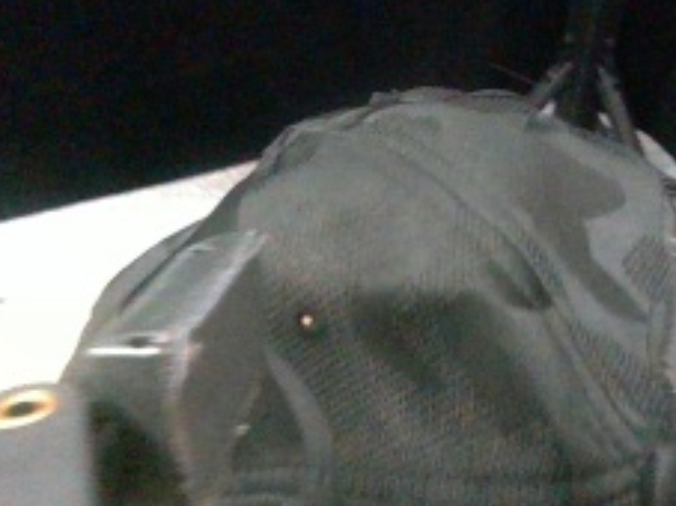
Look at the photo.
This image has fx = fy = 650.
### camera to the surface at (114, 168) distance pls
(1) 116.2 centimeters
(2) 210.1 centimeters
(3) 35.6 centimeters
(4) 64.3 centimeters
(1)

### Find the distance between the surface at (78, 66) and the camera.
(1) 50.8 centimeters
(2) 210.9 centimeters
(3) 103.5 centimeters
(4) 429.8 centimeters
(3)

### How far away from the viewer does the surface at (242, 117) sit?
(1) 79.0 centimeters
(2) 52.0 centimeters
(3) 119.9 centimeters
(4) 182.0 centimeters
(3)

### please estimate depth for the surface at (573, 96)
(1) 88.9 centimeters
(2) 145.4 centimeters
(2)

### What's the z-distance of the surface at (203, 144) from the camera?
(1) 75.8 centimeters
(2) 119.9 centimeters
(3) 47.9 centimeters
(2)

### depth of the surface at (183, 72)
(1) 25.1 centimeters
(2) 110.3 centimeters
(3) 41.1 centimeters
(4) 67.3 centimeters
(2)

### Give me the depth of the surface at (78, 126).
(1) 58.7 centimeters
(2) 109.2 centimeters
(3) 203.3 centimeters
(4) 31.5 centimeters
(2)

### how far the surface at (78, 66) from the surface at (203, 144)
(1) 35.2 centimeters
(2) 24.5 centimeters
(2)

